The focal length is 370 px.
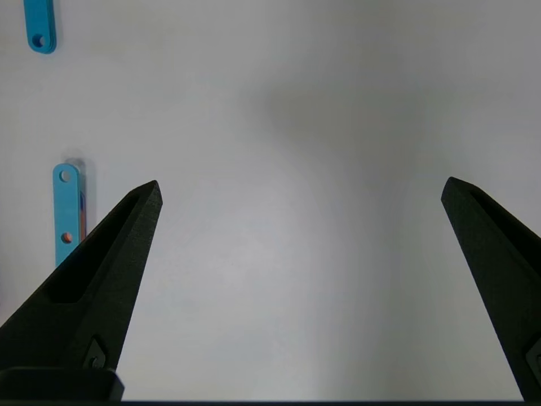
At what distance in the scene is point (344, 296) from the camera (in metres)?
0.293

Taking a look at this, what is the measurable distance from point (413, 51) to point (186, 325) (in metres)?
0.278

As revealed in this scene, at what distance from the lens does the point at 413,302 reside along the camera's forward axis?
28.9 cm

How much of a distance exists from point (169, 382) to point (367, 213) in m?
0.221

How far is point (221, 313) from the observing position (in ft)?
0.995

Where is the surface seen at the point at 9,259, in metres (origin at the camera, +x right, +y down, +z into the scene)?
(-0.224, 0.048, 0.314)

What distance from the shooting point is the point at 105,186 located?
298 mm

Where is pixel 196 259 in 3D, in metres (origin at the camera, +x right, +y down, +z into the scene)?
(-0.060, 0.046, 0.299)

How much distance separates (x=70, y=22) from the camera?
28.0 centimetres

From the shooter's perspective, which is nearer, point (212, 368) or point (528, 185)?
point (528, 185)

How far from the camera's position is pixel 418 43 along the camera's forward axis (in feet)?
0.867

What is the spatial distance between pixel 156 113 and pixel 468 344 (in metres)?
0.307

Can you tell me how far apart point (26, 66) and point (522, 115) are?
378mm

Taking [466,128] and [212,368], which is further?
[212,368]

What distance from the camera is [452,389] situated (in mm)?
295

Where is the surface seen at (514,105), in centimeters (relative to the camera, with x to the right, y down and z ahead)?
(17.8, -7.1, 26.5)

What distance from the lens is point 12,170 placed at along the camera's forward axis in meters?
0.302

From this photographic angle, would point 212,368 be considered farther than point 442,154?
Yes

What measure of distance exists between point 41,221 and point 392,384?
32.1cm

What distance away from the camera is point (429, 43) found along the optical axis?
0.264 meters

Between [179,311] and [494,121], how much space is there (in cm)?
28.6
